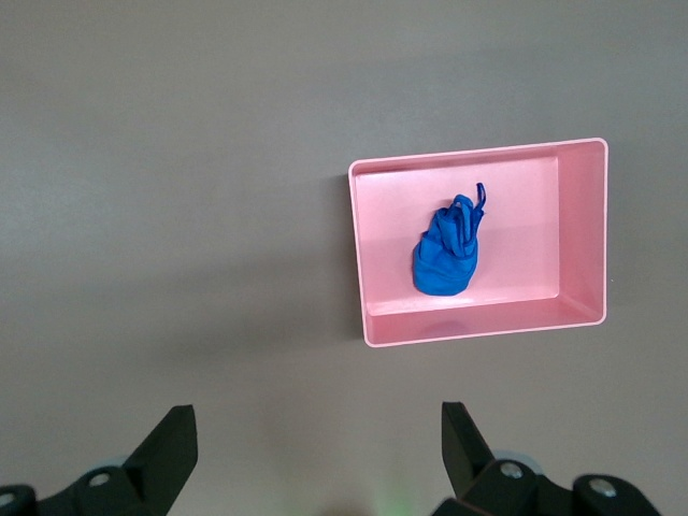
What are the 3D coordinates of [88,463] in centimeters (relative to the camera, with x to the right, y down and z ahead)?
(-42.6, 33.8, 68.0)

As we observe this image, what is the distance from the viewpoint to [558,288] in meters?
0.639

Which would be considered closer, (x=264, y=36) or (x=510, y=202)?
(x=264, y=36)

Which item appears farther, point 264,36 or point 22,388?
point 22,388

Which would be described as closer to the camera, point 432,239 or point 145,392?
point 432,239

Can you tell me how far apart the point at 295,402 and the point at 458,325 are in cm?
28.8

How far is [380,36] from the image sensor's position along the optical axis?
57.3 centimetres

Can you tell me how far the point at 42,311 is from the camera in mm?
634

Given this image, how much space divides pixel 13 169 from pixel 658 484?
1.140 meters

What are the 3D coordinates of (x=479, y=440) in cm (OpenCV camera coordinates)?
(3.9, 5.3, 12.2)

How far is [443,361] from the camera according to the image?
0.658 meters

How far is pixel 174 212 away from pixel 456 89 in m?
0.444

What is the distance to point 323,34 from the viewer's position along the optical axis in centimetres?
57.2

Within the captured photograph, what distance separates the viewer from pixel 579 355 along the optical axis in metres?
0.660

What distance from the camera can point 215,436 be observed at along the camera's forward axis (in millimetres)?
675

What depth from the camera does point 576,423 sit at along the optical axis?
68.0 cm

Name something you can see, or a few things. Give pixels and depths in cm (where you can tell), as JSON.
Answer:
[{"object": "wad", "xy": [446, 253], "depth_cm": 60.0}, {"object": "bin", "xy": [360, 258]}]

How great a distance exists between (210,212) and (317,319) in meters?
0.228
